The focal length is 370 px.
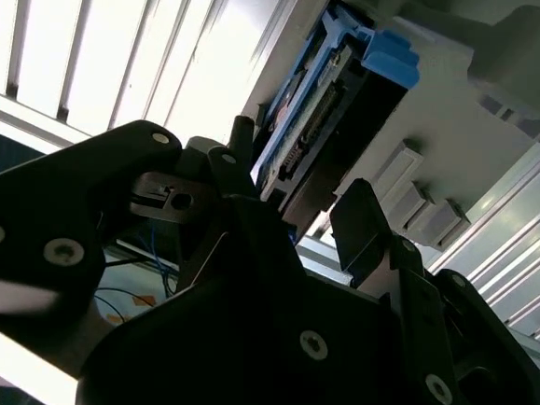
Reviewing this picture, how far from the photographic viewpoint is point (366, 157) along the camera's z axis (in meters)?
0.29

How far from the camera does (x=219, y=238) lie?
9.3 centimetres

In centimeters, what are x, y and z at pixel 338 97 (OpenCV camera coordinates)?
(2.2, -3.4, 11.7)

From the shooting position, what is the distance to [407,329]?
0.08 meters

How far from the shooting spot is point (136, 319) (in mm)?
65

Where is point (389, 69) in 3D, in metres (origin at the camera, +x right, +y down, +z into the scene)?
(0.034, -0.038, 0.103)

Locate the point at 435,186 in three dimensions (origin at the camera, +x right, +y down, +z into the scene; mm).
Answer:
(135, -13, 299)

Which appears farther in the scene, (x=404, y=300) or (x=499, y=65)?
(x=499, y=65)

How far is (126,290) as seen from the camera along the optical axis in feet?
4.55

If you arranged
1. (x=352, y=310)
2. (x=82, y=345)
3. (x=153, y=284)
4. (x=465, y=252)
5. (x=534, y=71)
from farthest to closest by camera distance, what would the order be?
1. (x=153, y=284)
2. (x=465, y=252)
3. (x=534, y=71)
4. (x=352, y=310)
5. (x=82, y=345)

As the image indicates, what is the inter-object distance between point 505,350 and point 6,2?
0.34 metres

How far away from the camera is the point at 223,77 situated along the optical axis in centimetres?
26.9

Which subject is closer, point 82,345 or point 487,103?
point 82,345

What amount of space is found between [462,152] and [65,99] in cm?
31.2

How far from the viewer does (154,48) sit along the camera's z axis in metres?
0.26

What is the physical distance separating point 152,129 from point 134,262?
1216mm

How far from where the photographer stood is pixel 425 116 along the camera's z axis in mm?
267

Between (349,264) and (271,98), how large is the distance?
0.560 feet

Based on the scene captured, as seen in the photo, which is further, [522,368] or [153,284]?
[153,284]

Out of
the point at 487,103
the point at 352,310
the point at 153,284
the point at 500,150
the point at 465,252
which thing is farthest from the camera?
the point at 153,284

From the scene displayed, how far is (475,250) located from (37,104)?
398 mm

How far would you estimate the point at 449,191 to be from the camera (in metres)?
0.30

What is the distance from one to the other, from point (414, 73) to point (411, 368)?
0.08 metres
